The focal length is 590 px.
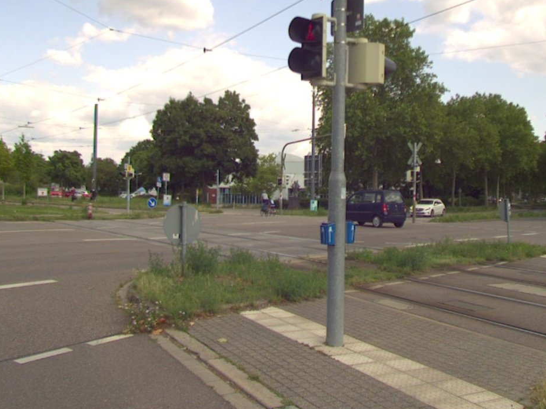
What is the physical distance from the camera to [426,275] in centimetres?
1075

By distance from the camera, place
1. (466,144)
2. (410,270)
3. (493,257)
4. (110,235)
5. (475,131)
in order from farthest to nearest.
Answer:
(475,131) > (466,144) > (110,235) > (493,257) > (410,270)

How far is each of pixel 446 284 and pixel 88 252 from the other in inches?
320

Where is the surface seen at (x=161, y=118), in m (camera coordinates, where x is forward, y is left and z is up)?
(64.15, 12.23, 9.20)

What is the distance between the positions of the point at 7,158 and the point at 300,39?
5921 centimetres

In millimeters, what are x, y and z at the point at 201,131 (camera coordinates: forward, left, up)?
(61562, 7533, 7459)

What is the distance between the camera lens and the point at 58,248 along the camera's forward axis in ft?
47.0

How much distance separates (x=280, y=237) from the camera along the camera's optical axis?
20516 millimetres

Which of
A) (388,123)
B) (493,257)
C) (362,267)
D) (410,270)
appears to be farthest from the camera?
(388,123)

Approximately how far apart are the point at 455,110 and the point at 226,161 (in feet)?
100

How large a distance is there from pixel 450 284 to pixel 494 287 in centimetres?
67

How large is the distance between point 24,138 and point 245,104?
2491 cm

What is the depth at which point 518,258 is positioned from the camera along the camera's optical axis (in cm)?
1332

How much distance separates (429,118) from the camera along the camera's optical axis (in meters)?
53.8

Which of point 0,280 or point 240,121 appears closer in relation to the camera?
point 0,280

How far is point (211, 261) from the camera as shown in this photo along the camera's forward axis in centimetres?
904

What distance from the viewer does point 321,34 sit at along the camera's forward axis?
16.8 ft

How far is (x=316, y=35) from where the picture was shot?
206 inches

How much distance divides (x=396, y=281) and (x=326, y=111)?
4726 cm

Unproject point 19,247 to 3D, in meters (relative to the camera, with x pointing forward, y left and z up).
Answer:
(14.67, 6.32, -1.04)

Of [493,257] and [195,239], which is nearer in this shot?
[195,239]

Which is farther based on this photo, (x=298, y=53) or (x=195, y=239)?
(x=195, y=239)

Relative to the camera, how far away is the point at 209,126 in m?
61.8
